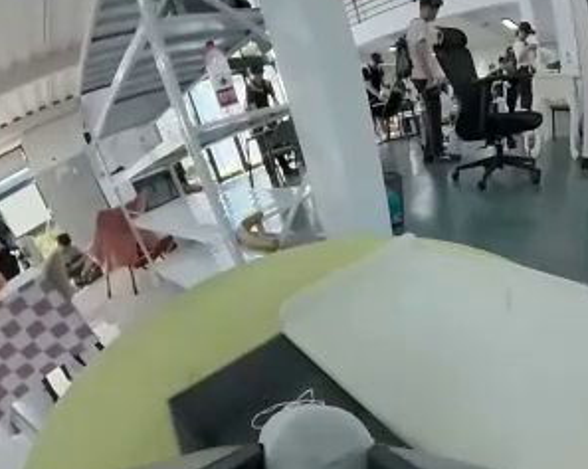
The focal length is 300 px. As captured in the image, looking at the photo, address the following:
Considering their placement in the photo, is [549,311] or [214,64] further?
[214,64]

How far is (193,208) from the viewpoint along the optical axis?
2.076 meters

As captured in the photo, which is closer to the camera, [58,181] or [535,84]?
[535,84]

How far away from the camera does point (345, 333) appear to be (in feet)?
0.557

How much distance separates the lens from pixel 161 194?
543.6 centimetres

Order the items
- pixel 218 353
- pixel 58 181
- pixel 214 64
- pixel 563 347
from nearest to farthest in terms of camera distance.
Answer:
pixel 563 347 < pixel 218 353 < pixel 214 64 < pixel 58 181

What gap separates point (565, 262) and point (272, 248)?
3.885 ft

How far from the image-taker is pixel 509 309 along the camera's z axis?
0.145 metres

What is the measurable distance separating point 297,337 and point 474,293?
0.382ft

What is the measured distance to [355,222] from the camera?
4.079ft

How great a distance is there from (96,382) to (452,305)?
1.335ft

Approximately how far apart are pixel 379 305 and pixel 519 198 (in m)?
1.963

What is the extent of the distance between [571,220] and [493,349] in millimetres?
1717

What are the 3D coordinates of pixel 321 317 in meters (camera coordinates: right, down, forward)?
(0.018, 0.054, 0.189)

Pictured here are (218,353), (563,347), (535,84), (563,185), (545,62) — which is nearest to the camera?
(563,347)

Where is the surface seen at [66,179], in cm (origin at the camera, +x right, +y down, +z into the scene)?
(-357.4, -100.6, 420.3)

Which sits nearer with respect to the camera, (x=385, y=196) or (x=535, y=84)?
(x=385, y=196)

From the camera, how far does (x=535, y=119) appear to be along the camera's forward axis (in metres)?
1.632

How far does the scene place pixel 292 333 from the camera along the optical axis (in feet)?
0.607

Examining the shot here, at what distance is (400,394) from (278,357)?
3.28 inches

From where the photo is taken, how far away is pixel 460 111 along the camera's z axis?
185.4 centimetres

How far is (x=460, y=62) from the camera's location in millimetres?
1864

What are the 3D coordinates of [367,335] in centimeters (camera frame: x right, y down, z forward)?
(4.3, 5.8, 16.2)
